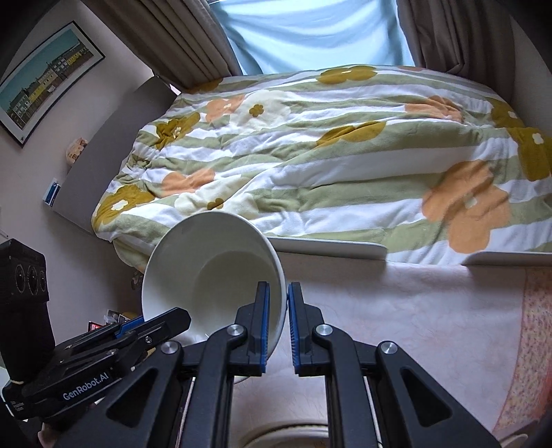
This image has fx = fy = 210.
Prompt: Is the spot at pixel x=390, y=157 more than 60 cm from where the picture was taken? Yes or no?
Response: no

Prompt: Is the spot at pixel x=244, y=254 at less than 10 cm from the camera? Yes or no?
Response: no

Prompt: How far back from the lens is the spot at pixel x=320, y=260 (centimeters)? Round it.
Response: about 24 cm

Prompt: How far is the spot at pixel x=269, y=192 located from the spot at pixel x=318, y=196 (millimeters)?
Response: about 129 mm

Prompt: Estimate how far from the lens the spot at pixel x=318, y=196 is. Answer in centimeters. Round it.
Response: about 49 cm

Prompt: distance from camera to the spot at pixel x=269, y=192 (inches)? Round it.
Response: about 21 in

